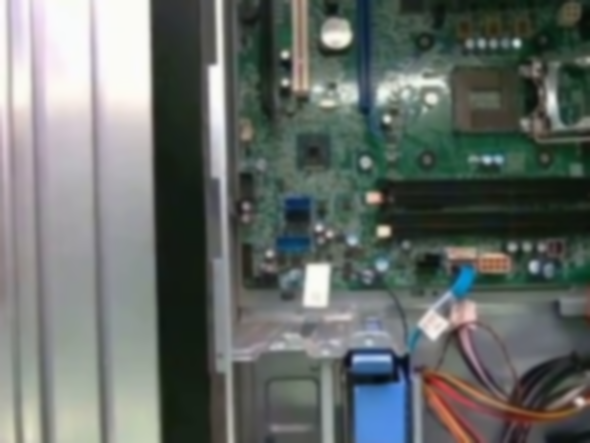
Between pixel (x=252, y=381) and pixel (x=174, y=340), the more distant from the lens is pixel (x=252, y=381).
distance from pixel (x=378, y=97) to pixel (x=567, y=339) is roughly 8 in
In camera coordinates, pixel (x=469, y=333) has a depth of 15 in.
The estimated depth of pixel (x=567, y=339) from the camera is 15 in.
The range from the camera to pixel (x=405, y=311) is 15 in.
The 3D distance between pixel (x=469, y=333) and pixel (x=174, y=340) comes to 8 in.
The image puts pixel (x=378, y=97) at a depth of 15 in.
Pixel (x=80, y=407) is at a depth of 17 in.
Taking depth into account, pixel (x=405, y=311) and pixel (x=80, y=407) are 9 in apart.
